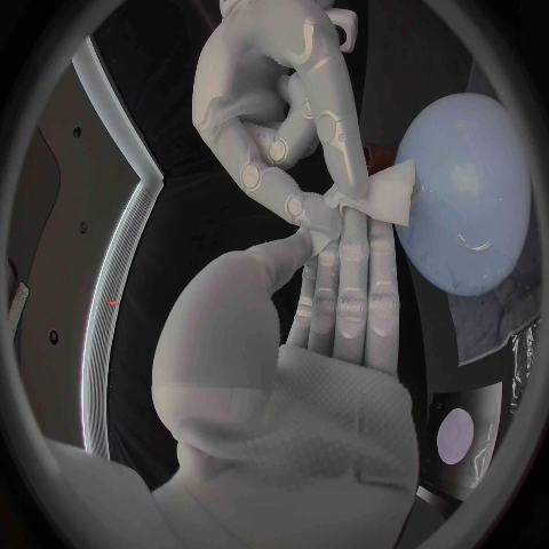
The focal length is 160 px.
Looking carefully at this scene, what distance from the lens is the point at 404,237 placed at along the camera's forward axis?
0.144 metres

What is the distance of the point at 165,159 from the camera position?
991mm

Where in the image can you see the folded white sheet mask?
(387, 195)

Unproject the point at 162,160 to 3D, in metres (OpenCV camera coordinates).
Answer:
(-0.994, -0.809, 0.998)

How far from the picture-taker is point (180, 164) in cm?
104.6

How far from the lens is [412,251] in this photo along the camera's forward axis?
0.137m

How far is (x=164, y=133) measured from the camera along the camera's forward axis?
809 millimetres

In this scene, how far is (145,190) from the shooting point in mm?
925

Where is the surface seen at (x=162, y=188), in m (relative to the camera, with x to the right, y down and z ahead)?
(-1.024, -0.635, 1.093)

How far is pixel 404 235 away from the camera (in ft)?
0.469

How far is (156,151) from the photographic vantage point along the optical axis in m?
0.917
